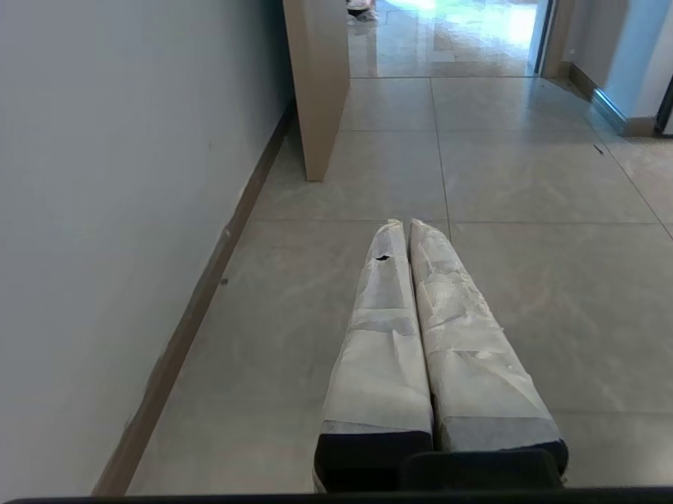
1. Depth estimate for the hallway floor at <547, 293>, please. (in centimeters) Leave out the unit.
106.8
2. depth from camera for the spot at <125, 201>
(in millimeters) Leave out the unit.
792
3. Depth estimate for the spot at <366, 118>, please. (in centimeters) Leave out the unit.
192.2
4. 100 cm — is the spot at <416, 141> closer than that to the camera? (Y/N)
N
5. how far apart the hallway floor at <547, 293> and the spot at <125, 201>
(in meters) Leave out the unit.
0.924
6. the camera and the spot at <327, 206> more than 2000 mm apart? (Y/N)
N
